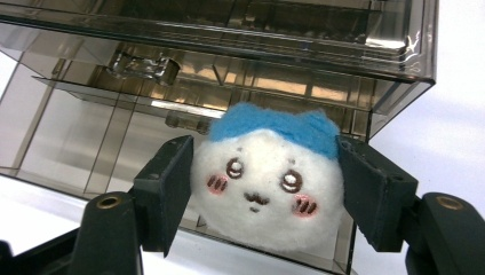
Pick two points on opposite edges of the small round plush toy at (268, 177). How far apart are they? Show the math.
Actual size ≈ 5.2 cm
Edges: (192, 169), (342, 186)
Size in the image = √((342 - 192)² + (186 - 169)²) = 151 px
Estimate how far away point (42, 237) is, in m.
0.189
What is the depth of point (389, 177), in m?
0.065
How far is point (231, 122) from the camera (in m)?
0.085
